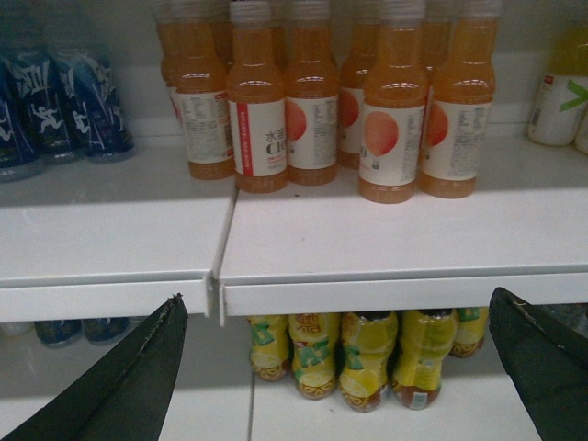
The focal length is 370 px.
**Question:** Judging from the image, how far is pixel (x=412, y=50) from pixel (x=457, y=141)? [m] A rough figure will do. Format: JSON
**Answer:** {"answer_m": 0.10}

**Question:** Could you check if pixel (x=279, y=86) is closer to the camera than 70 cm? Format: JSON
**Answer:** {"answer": true}

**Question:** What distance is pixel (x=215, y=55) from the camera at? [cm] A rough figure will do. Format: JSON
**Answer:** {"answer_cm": 41}

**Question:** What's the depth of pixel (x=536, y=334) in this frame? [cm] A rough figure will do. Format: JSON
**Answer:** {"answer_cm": 8}

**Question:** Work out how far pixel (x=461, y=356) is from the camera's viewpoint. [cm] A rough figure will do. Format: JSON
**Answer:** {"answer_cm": 57}

